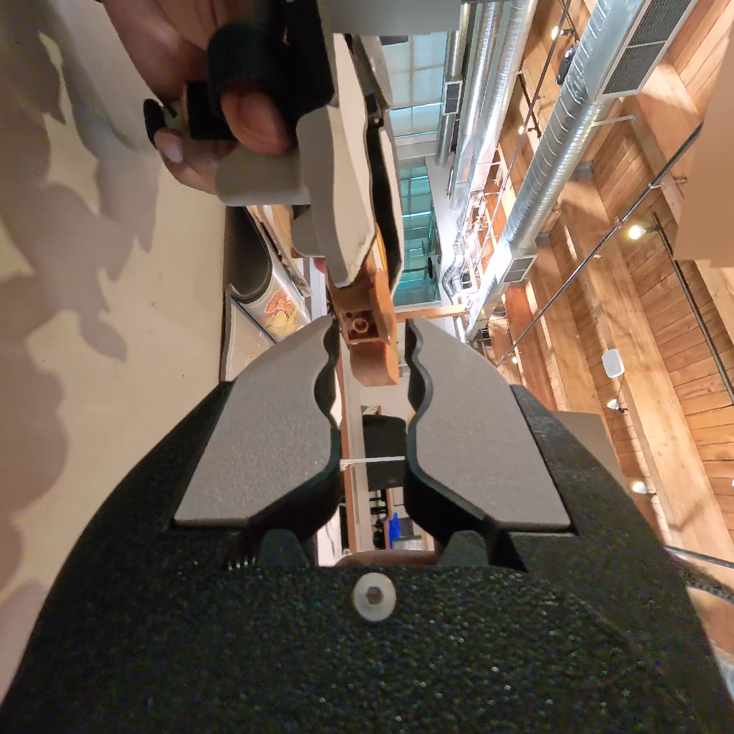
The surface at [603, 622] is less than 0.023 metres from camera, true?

No

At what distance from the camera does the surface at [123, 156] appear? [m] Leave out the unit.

0.186

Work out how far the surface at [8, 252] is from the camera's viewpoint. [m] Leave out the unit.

0.125

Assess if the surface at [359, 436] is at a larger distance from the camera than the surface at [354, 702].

Yes

